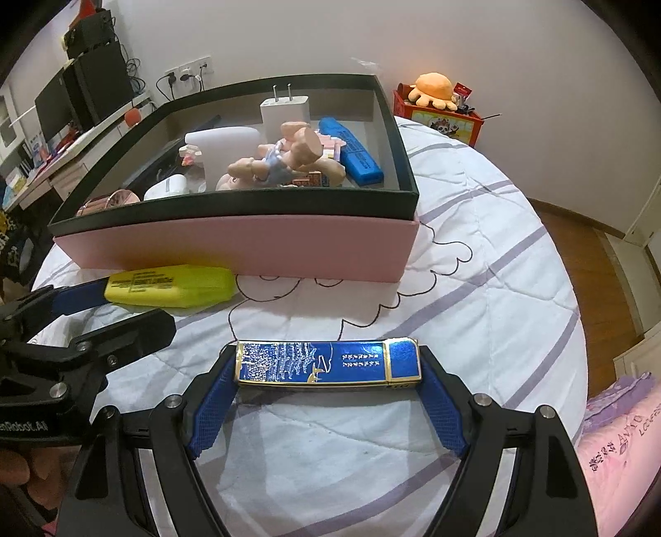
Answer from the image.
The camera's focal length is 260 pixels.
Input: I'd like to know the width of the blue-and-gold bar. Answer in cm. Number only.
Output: 1.9
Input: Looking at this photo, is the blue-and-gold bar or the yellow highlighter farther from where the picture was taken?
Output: yellow highlighter
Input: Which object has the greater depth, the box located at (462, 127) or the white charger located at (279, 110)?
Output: box
